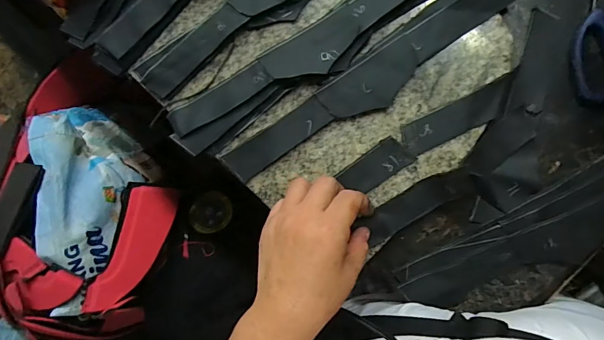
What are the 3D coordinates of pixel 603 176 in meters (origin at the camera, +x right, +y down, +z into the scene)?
(0.261, 0.006, 0.331)

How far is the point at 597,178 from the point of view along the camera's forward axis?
0.332 meters

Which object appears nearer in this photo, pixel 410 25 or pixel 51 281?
pixel 410 25

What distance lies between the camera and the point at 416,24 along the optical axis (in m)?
0.332

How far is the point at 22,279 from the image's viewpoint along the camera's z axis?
1.579 feet

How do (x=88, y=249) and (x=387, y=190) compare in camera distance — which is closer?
(x=387, y=190)

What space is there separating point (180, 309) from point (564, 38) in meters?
0.584

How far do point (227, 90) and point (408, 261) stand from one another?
232 millimetres

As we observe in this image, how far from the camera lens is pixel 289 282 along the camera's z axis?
0.276 metres

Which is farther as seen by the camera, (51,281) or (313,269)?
(51,281)

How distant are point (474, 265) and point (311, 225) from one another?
16.8 centimetres

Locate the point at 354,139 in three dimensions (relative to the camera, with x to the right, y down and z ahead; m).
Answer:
(0.048, -0.028, 0.348)

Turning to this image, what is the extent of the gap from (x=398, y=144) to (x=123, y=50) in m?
0.268

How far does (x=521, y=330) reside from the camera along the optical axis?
0.938 feet

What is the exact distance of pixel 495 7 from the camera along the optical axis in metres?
0.331

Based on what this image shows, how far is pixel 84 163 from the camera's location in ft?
1.674

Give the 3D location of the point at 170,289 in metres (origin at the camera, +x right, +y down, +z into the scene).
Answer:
(-0.200, 0.182, 0.582)

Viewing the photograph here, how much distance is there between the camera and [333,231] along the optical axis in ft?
0.910

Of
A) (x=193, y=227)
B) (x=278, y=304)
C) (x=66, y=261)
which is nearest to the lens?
(x=278, y=304)

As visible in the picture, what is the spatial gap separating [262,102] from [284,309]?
18.2 cm

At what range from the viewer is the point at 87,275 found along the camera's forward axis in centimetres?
47.9

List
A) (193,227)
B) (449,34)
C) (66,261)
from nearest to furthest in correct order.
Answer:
(449,34) < (66,261) < (193,227)

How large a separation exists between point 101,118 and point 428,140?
520 mm
